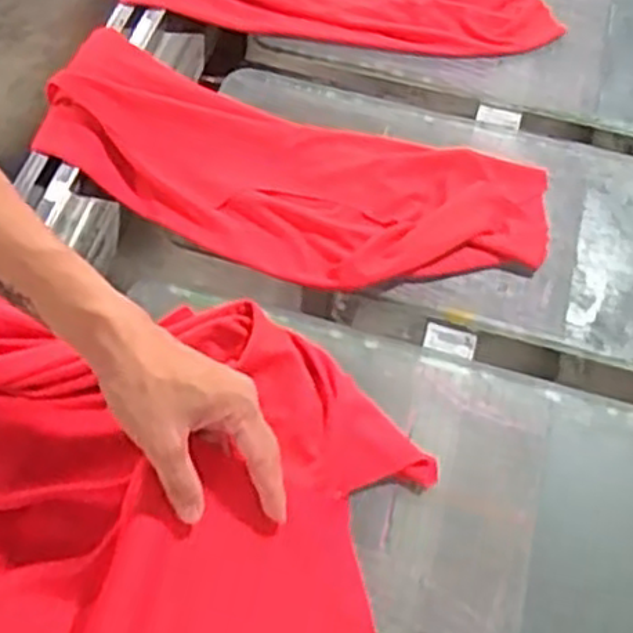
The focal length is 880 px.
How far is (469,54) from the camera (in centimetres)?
82.8

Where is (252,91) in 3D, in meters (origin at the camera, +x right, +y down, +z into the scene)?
(-0.060, -0.209, 0.795)

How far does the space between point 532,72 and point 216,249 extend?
35.8cm

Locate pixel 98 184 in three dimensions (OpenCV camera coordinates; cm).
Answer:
(-18.5, -11.2, 73.1)

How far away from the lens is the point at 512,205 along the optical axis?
74.1 cm

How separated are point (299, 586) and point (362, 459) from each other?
0.306 ft

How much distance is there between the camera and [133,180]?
0.731 meters

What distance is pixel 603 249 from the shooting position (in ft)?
2.433

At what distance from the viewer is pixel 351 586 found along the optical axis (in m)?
0.605

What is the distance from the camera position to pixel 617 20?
858 mm

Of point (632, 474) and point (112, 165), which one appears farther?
point (112, 165)

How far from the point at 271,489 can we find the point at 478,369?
19.5cm

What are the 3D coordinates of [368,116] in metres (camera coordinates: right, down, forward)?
(0.047, -0.181, 0.781)

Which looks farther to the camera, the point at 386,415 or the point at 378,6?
the point at 378,6

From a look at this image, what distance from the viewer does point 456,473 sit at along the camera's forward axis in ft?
2.137

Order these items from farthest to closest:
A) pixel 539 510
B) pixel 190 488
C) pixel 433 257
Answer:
1. pixel 433 257
2. pixel 539 510
3. pixel 190 488

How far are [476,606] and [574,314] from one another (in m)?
0.234

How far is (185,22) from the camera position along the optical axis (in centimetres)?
82.6

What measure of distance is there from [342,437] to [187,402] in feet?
0.445

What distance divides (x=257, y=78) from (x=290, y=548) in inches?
17.03

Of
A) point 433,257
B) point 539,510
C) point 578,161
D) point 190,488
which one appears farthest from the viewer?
point 578,161

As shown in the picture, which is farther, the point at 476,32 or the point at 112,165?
the point at 476,32

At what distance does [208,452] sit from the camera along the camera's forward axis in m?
0.602
